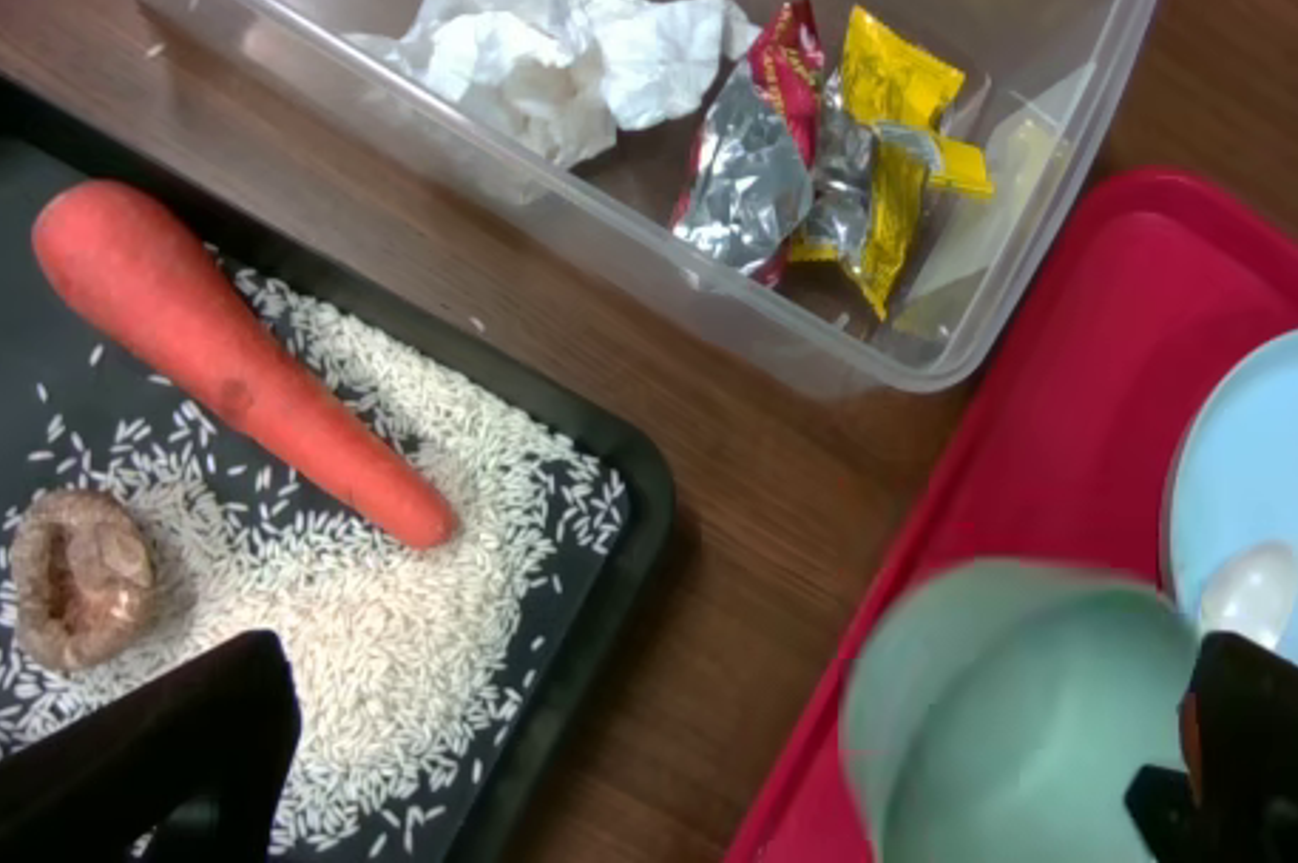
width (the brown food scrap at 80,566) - 3.6 cm.
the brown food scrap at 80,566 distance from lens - 25.7 cm.
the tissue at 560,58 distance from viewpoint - 28.8 cm.
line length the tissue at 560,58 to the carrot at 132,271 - 14.0 cm.
